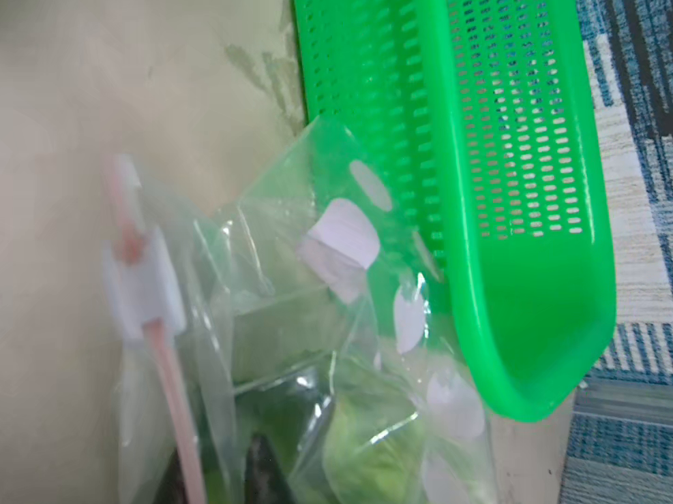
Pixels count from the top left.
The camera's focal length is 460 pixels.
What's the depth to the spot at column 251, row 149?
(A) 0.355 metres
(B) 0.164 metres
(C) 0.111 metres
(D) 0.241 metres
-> (D) 0.241 metres
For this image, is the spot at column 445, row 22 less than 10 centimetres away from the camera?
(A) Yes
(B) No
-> (B) No
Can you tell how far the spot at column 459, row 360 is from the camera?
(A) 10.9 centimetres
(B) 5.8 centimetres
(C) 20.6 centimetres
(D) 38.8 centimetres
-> (C) 20.6 centimetres
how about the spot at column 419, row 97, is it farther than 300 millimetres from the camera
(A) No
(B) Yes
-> (A) No
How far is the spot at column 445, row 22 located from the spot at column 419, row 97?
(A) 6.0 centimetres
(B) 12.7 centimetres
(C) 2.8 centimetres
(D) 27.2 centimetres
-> (C) 2.8 centimetres
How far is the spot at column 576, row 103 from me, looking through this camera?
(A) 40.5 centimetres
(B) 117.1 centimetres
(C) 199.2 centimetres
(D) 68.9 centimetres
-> (A) 40.5 centimetres
